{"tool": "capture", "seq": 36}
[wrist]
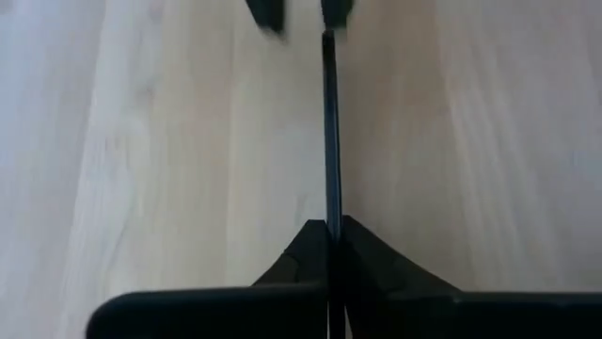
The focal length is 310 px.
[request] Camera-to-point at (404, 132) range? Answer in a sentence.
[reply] The point at (404, 132) sits 115 mm from the camera.
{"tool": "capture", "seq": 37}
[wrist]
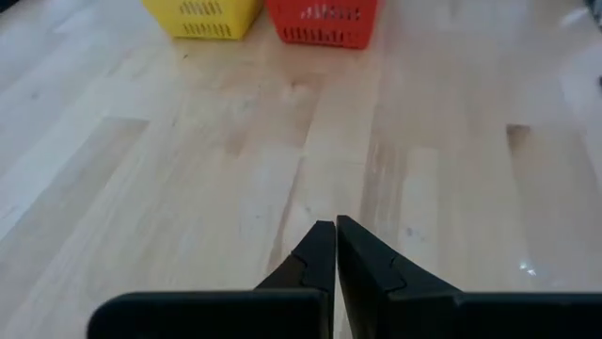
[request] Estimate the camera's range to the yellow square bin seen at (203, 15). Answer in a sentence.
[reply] Along the camera's viewing axis, the yellow square bin seen at (203, 15) is 299 mm out.
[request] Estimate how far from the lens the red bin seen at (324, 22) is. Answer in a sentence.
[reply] The red bin seen at (324, 22) appears at a camera distance of 268 mm.
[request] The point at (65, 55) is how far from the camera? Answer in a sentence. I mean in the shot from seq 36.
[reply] The picture puts the point at (65, 55) at a depth of 189 mm.
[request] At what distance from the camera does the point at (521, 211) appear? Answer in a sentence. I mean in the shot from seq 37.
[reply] The depth at the point at (521, 211) is 184 mm.
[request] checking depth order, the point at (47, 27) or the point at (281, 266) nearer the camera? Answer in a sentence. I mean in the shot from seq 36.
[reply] Looking at the point at (47, 27) and the point at (281, 266), what sits nearer the lens is the point at (281, 266).
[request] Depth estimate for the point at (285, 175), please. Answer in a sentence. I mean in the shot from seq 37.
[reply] The range from the camera to the point at (285, 175) is 217 mm.
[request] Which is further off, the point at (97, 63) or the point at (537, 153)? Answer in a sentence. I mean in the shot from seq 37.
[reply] Comparing the point at (97, 63) with the point at (537, 153), the object at greater depth is the point at (97, 63).
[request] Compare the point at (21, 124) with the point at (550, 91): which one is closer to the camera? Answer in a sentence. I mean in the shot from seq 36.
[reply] Of the point at (21, 124) and the point at (550, 91), the one in front from the camera's view is the point at (550, 91).
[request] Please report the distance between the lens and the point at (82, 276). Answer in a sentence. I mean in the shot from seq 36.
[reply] The point at (82, 276) is at a depth of 149 mm.
